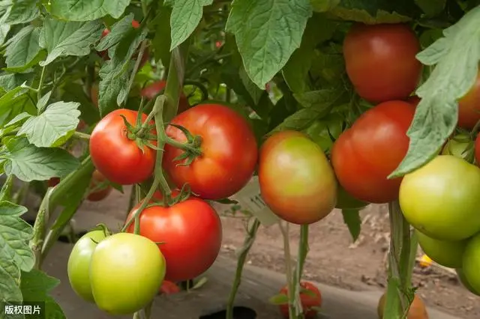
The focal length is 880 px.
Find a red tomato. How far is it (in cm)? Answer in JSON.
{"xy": [373, 152], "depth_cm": 73.2}
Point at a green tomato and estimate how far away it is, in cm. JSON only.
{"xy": [126, 272], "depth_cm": 70.4}
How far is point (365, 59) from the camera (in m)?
0.743
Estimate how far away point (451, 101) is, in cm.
59.8
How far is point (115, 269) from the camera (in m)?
0.705
